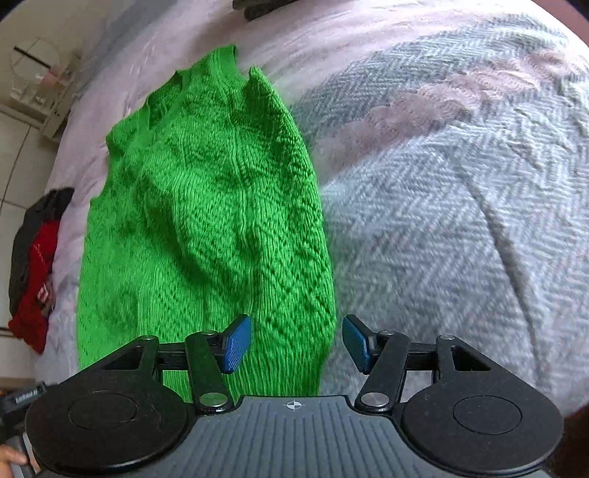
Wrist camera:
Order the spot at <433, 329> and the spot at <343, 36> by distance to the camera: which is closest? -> the spot at <433, 329>
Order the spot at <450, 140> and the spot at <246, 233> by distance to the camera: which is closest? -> the spot at <450, 140>
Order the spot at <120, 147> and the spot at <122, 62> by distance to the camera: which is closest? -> the spot at <120, 147>
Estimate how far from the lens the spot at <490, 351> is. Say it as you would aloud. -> twelve centimetres
